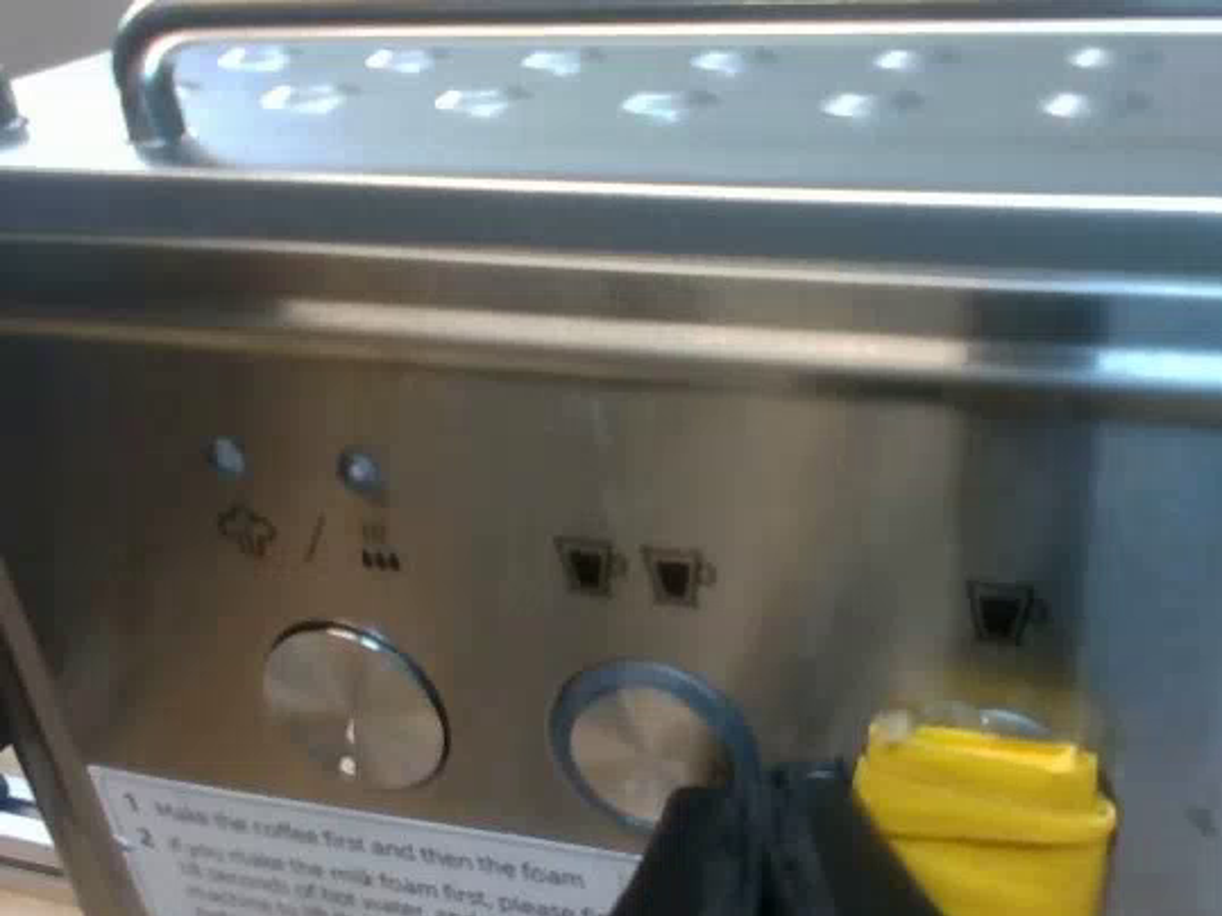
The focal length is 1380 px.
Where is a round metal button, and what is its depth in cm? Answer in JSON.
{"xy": [359, 708], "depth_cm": 13.4}
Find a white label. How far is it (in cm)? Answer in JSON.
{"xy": [431, 905], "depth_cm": 15.0}
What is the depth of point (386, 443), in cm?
11.8
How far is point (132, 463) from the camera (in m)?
0.13
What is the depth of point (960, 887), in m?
0.12
